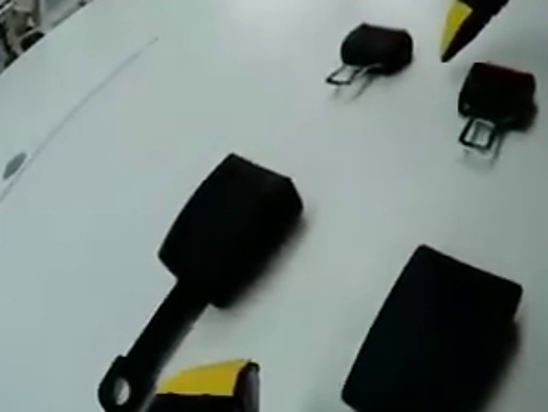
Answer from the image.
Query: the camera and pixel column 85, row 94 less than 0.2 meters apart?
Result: no
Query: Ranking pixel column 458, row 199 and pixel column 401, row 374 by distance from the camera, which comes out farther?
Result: pixel column 458, row 199
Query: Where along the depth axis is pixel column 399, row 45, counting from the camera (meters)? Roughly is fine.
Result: 0.28
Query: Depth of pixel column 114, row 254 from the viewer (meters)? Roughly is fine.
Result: 0.24
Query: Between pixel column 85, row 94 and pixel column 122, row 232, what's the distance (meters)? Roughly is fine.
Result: 0.26
